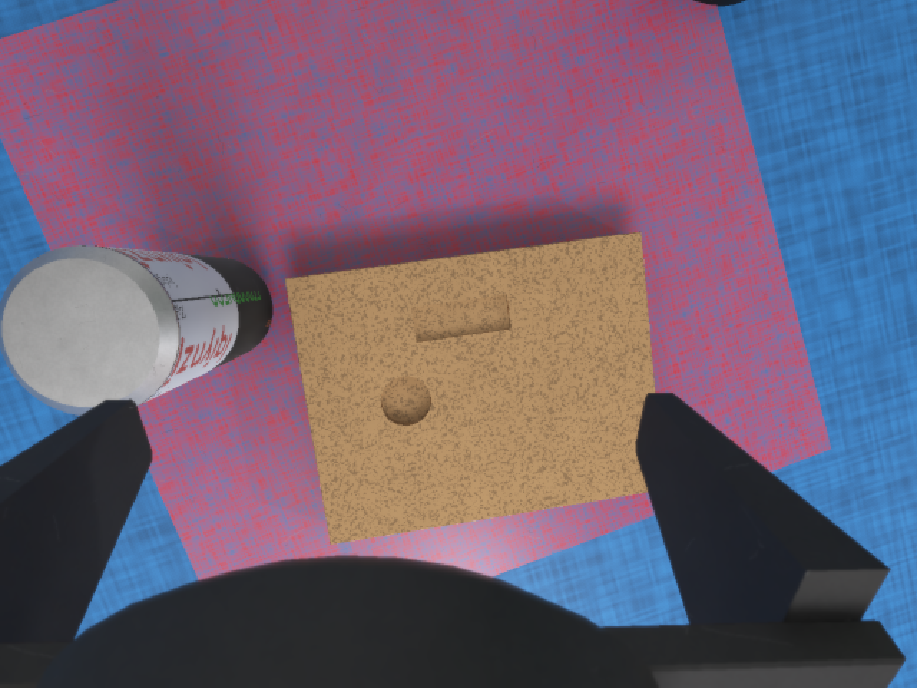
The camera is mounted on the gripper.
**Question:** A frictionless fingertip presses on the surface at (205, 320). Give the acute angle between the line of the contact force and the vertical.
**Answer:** 90 deg.

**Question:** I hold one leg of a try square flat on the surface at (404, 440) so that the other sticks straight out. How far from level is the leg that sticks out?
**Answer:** 90 deg.

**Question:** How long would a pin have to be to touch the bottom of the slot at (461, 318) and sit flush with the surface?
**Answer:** 0.3 cm.

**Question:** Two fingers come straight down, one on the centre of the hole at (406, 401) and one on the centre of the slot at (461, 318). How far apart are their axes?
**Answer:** 5.1 cm.

